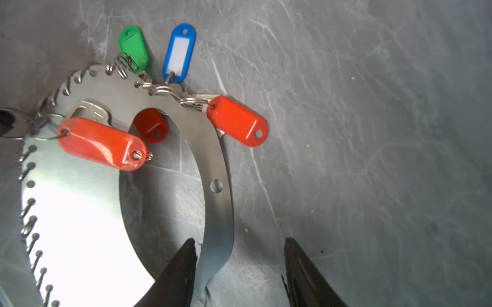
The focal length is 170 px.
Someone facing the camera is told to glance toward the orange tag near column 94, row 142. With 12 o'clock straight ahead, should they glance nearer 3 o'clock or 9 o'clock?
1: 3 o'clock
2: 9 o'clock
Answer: 1
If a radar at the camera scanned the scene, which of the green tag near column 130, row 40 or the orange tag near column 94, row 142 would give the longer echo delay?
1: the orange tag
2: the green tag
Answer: 2
